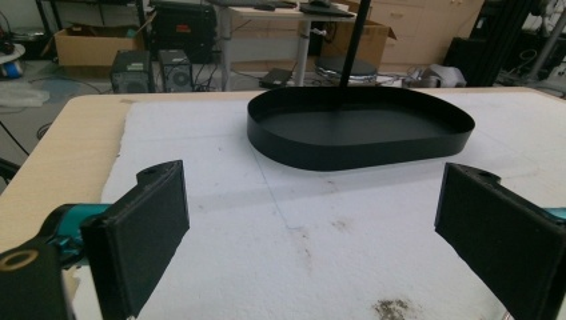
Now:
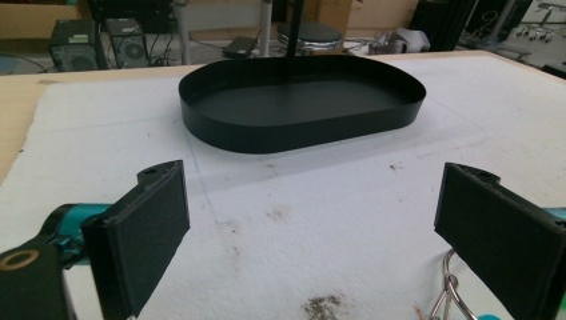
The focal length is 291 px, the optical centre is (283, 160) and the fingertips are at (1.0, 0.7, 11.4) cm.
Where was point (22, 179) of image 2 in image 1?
[122, 178]
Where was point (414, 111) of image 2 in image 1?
[463, 141]
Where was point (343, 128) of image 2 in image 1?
[397, 152]
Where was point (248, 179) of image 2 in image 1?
[312, 192]
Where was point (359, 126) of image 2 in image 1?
[411, 151]
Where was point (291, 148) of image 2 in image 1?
[348, 168]
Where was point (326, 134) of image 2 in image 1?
[379, 156]
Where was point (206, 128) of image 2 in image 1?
[271, 145]
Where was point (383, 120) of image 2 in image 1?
[433, 148]
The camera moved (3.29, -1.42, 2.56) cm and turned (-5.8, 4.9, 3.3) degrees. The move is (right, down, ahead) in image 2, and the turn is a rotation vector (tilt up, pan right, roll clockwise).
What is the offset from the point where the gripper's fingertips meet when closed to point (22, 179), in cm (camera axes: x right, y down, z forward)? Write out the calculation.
Same point in image 1: (122, 178)
Lens distortion: small
With the camera's turn undone = (122, 178) rotated by (5.8, -4.9, -3.3) degrees = (89, 159)
Shift in x = 89 - 22 = 67 px
Pixels from centre = 89 - 283 = -194 px
Depth = (focal length * move right - pixels from centre * move ahead) / shift = (291 * 3.29 - (-194) * 2.56) / 67 = (957.39 - (-496.64)) / 67 = 1454.03 / 67 = 21.7 cm
Right of the camera: about -19.7 cm
Down from the camera: about 1.5 cm
Offset = (right, down, depth) - fingertips = (-19.7, 1.5, 21.7) - (1.0, 0.7, 11.4) = (-20.7, 0.8, 10.3) cm
Between the fingers? no
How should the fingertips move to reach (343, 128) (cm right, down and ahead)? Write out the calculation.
Same point in image 1: (397, 152)
Lens distortion: small
With the camera's turn undone = (397, 152) rotated by (5.8, -4.9, -3.3) degrees = (369, 117)
Shift in x = 369 - 343 = 26 px
Pixels from centre = 369 - 283 = 86 px
Depth = (focal length * move right - pixels from centre * move ahead) / shift = (291 * 3.29 - 86 * 2.56) / 26 = (957.39 - 220.16) / 26 = 737.23 / 26 = 28.4 cm
Right of the camera = (x - centre x) * depth / focal length = (343 - 283) * 28.4 / 291 = 5.9 cm
Down from the camera = (y - centre y) * depth / focal length = (128 - 160) * 28.4 / 291 = -3.1 cm
Offset = (right, down, depth) - fingertips = (5.9, -3.1, 28.4) - (1.0, 0.7, 11.4) = (4.9, -3.8, 17.0) cm
Between the fingers? no
